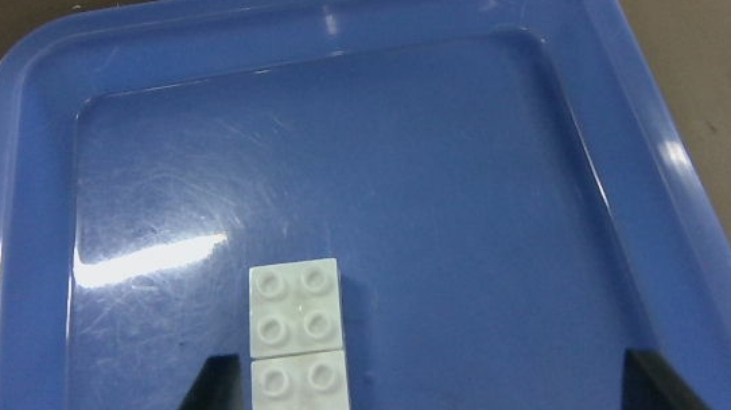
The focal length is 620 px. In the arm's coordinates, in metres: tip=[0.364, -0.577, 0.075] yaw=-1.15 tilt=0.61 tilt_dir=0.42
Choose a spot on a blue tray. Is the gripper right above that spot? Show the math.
Blue tray: pixel (450, 127)
Going straight down, the gripper lands at: (418, 404)
Offset right in the picture ≈ 0.017 m
Offset up in the picture ≈ 0.112 m
Picture right, in the arm's axes = (cos(yaw), sin(yaw)) = (cos(-1.15), sin(-1.15)) = (0.408, -0.913)
Picture up, in the arm's axes = (-sin(yaw), cos(yaw)) = (0.913, 0.408)
Move = offset right * picture right + offset up * picture up = 0.017 * (0.408, -0.913) + 0.112 * (0.913, 0.408) = (0.109, 0.030) m
Goal = tip + move = (0.364, -0.577) + (0.109, 0.030) = (0.473, -0.547) m
Length of the move = sqrt(0.109^2 + 0.030^2) = 0.113 m
Lined up (within 0.02 m)? 0.113 >= 0.02, so no
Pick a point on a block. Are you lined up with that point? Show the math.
Block: pixel (300, 393)
Going straight down, the gripper lands at: (418, 404)
Offset right in the picture ≈ -0.039 m
Offset up in the picture ≈ 0.002 m
Picture right, in the arm's axes = (cos(yaw), sin(yaw)) = (cos(-1.15), sin(-1.15)) = (0.408, -0.913)
Picture up, in the arm's axes = (-sin(yaw), cos(yaw)) = (0.913, 0.408)
Move = offset right * picture right + offset up * picture up = -0.039 * (0.408, -0.913) + 0.002 * (0.913, 0.408) = (-0.014, 0.036) m
Goal = tip + move = (0.364, -0.577) + (-0.014, 0.036) = (0.350, -0.541) m
Length of the move = sqrt((-0.014)^2 + 0.036^2) = 0.039 m
Lined up (within 0.02 m)? 0.039 >= 0.02, so no
